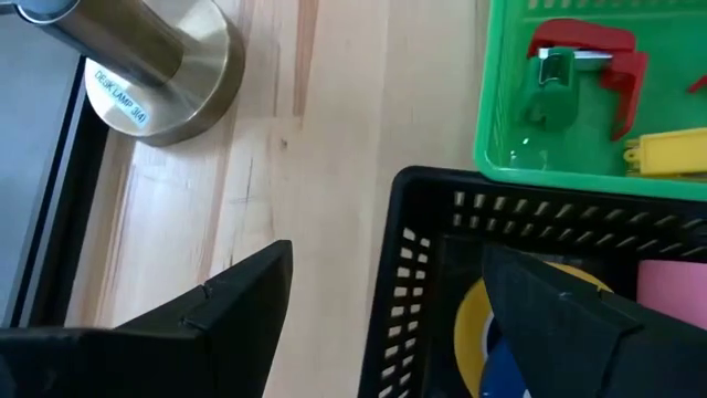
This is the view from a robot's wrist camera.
**How far does the camera sit from point <51, 309>?**
21.4 cm

**At what distance from the camera does point <323, 145> appear?**
19.7 cm

**At what distance from the camera does point <526, 257> appear?**
9.3 cm

**How far back from the lens is point <581, 318>?**
6.6 cm

